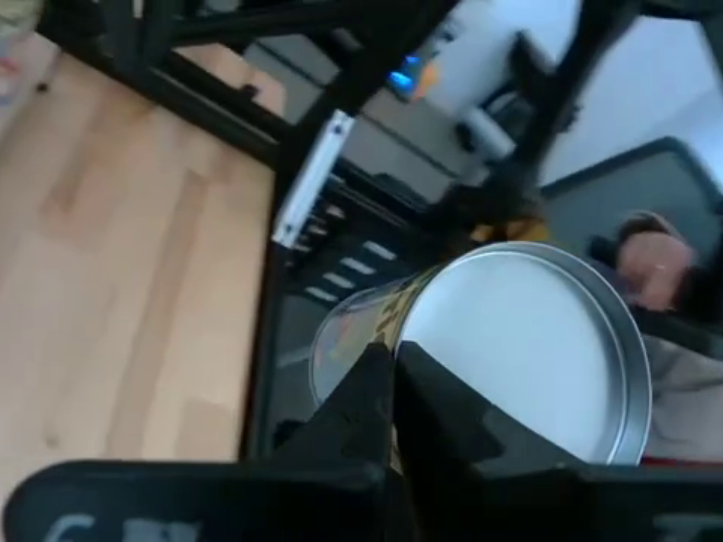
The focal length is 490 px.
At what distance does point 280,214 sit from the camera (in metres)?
0.519

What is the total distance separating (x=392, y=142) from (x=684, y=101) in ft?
4.486

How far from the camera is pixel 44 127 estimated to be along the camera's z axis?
39.6 cm

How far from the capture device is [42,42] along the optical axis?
384 millimetres

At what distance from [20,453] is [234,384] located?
0.509 ft

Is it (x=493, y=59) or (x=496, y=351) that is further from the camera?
(x=493, y=59)

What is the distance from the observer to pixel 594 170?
126.7 centimetres

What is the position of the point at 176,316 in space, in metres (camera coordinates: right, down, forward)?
(-0.151, 0.038, 0.391)

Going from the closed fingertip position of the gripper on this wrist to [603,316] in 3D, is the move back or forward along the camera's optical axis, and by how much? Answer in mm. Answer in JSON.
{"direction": "forward", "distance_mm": 33}

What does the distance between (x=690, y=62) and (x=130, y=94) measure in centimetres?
218.8

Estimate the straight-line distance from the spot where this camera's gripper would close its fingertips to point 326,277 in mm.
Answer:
601

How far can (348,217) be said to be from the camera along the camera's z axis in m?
0.629

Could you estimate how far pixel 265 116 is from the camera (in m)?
0.576

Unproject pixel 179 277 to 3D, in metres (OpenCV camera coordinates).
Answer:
(-0.156, 0.006, 0.413)

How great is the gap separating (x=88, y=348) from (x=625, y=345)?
1.082 feet

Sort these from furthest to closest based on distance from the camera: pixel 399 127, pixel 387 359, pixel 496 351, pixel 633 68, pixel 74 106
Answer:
pixel 399 127 → pixel 633 68 → pixel 74 106 → pixel 496 351 → pixel 387 359

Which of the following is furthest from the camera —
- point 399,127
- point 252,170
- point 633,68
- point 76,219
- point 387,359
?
point 399,127

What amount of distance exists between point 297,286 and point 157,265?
0.332m

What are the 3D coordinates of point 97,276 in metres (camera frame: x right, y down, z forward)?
(-0.201, 0.004, 0.362)

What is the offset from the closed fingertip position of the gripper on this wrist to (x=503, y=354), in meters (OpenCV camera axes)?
(0.031, 0.002, 0.020)

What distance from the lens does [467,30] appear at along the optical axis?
112.70 inches

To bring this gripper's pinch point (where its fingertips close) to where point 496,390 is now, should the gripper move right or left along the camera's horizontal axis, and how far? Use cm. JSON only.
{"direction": "right", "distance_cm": 2.9}

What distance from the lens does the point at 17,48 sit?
0.306m

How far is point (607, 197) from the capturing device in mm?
1190

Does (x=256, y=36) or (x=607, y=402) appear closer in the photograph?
(x=607, y=402)

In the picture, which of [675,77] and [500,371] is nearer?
[500,371]

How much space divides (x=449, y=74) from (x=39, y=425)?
3.132 m
